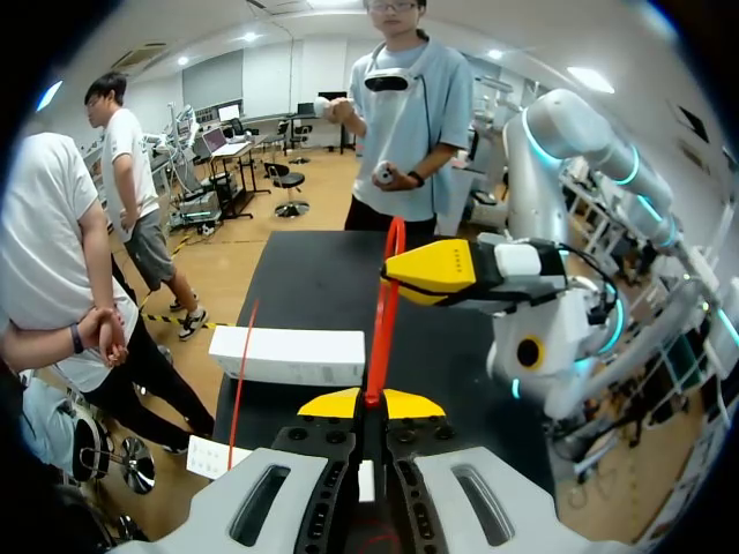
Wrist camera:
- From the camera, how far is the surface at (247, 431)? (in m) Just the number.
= 0.355
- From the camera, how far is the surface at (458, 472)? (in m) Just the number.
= 0.049
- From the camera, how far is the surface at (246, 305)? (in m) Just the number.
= 0.560
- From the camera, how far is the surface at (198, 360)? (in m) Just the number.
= 1.163
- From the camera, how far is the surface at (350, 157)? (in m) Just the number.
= 3.841
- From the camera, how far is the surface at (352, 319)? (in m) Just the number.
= 0.568
